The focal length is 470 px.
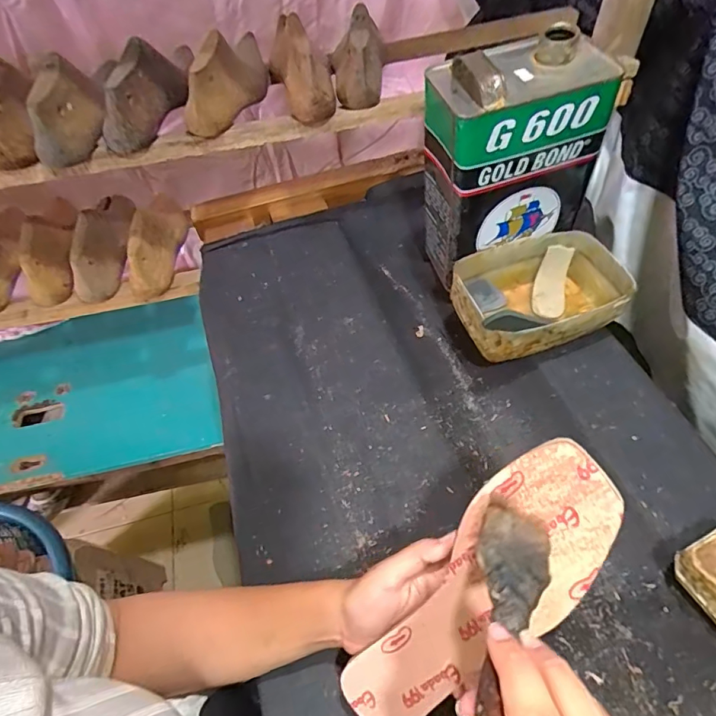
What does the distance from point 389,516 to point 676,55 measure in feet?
2.203

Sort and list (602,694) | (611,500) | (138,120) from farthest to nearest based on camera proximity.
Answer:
1. (138,120)
2. (602,694)
3. (611,500)

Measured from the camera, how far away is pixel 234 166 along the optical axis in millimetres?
1070

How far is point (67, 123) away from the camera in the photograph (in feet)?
1.641

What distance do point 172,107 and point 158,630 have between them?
55.4 cm

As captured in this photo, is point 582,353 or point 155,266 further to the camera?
point 155,266

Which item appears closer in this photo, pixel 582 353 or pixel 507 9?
pixel 582 353

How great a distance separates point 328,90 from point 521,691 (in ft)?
1.843

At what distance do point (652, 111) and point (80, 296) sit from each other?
821 mm

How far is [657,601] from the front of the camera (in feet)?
1.339

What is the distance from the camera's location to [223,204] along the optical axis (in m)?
0.732

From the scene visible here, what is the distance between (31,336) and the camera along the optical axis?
95.7 centimetres

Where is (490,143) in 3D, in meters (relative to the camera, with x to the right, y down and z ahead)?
(0.124, -0.202, 0.442)

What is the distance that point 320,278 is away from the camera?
2.143 feet

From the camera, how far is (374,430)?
504mm

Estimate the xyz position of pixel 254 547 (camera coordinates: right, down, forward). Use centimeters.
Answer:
(-9.6, 17.7, 43.8)

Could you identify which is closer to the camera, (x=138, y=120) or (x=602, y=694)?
(x=602, y=694)

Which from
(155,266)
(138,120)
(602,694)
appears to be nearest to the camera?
(602,694)

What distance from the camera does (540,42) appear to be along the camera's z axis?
461 millimetres

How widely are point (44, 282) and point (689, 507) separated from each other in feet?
2.656

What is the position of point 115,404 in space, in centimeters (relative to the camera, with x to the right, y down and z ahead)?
(-44.8, 8.6, 87.0)

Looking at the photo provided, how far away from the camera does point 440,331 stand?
62.5cm

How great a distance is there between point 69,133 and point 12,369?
0.616 metres
